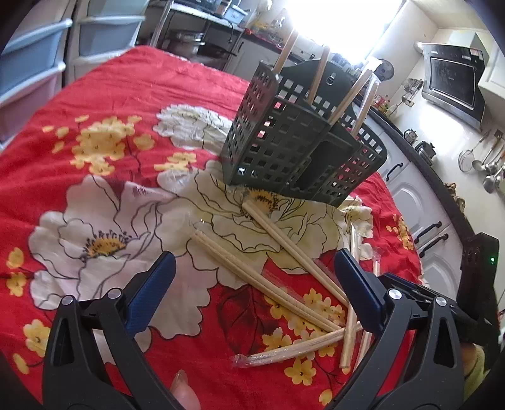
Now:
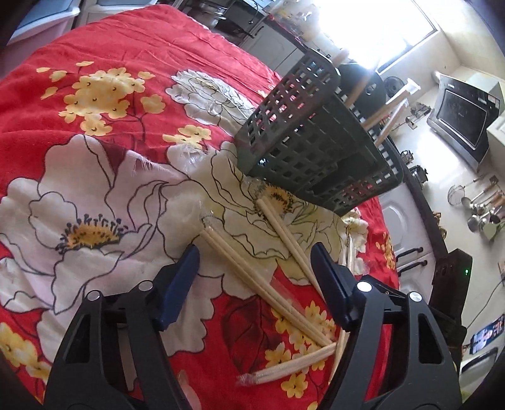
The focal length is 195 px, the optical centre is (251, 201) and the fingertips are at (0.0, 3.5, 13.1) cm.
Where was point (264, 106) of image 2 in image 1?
[235, 122]
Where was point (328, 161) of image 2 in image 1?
[300, 156]
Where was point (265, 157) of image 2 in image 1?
[242, 166]
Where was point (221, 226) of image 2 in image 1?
[210, 229]
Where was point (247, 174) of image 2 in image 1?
[230, 184]
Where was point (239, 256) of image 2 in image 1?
[228, 252]
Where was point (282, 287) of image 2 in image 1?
[275, 277]
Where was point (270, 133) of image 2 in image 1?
[240, 145]
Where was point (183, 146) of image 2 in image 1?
[169, 171]
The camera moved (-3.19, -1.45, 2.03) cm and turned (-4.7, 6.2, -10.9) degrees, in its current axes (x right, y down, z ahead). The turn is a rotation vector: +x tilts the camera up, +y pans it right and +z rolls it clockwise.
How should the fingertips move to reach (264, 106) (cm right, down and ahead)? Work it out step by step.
Match in image 1: (235, 122)
Lens distortion: small
Corrected for the turn = (235, 122) rotated by (4.7, -6.2, 10.9) degrees = (230, 98)
Parallax in x = 230 − 264 = -34 px
Pixels from centre = 230 − 251 = -21 px
Depth = (focal length × move right − pixels from centre × move ahead) / parallax = (195 × (-3.19) − (-21) × 2.03) / (-34) = (-622.05 − (-42.63)) / (-34) = -579.42 / (-34) = 17.0 cm
Right of the camera ≈ 1.2 cm
Down from the camera ≈ -9.0 cm
From the fingertips = (right, down, depth) − fingertips = (1.2, -9.0, 17.0) − (0.0, 3.5, 13.1) = (1.2, -12.5, 3.9) cm
If I closed now, would that point be between the fingertips? no
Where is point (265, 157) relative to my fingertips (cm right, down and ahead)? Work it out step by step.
Match in image 1: (242, 166)
Lens distortion: small
Corrected for the turn = (242, 166) rotated by (4.7, -6.2, 10.9) degrees = (229, 146)
Parallax in x = 229 − 265 = -36 px
Pixels from centre = 229 − 251 = -22 px
Depth = (focal length × move right − pixels from centre × move ahead) / parallax = (195 × (-3.19) − (-22) × 2.03) / (-36) = (-622.05 − (-44.66)) / (-36) = -577.39 / (-36) = 16.0 cm
Right of the camera = (x − centre x) × depth / focal length = (265 − 251) × 16.0 / 195 = 1.1 cm
Down from the camera = (y − centre y) × depth / focal length = (157 − 201) × 16.0 / 195 = -3.6 cm
From the fingertips = (right, down, depth) − fingertips = (1.1, -3.6, 16.0) − (0.0, 3.5, 13.1) = (1.1, -7.1, 2.9) cm
If I closed now, would that point be between the fingertips? no
